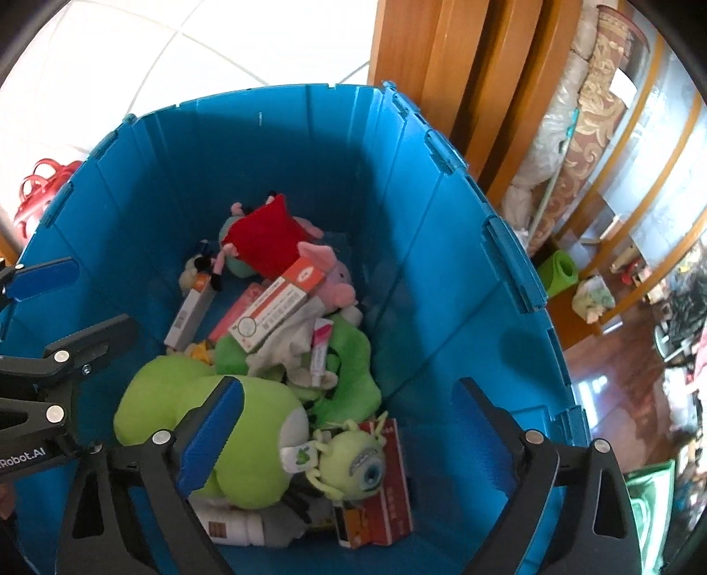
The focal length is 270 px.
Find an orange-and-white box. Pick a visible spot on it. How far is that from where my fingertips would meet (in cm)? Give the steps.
Where the fingertips would meet: pixel (350, 376), depth: about 12.9 cm
Orange-and-white box: pixel (279, 305), depth: about 31.9 cm
Ahead = object depth - fingertip depth = 31.9 - 12.9 = 19.0 cm
Right of the fingertips: about -8.4 cm
Down from the fingertips: about -3.1 cm
Total distance = sqrt(ahead^2 + right^2 + down^2) = sqrt(19.0^2 + (-8.4)^2 + (-3.1)^2) = 21.0 cm
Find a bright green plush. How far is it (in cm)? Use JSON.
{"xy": [259, 435], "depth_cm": 18.8}
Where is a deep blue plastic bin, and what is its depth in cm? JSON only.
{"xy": [442, 266], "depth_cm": 20.1}
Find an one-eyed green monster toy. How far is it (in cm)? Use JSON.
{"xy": [358, 460], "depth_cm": 19.9}
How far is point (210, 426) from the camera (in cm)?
7.6
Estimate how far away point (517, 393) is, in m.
0.122
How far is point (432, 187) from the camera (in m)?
0.207
